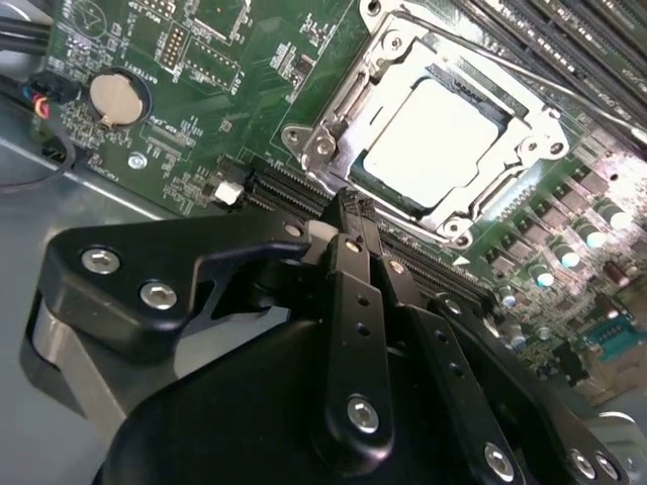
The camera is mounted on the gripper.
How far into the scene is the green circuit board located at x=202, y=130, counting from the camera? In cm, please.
16.6
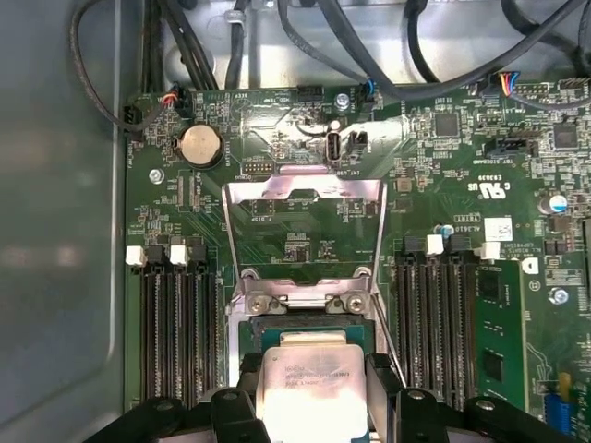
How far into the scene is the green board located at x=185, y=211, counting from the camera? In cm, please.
18.3
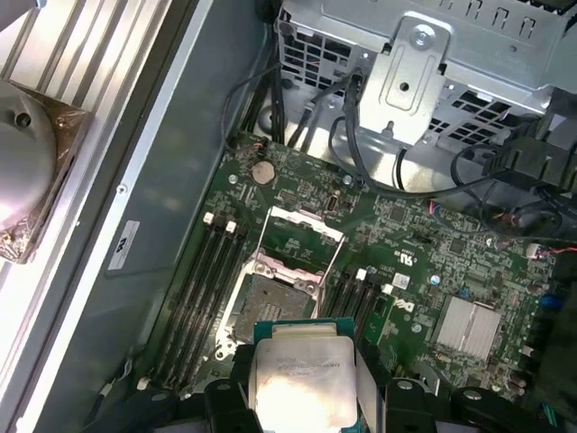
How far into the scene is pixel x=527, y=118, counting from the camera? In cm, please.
24.8
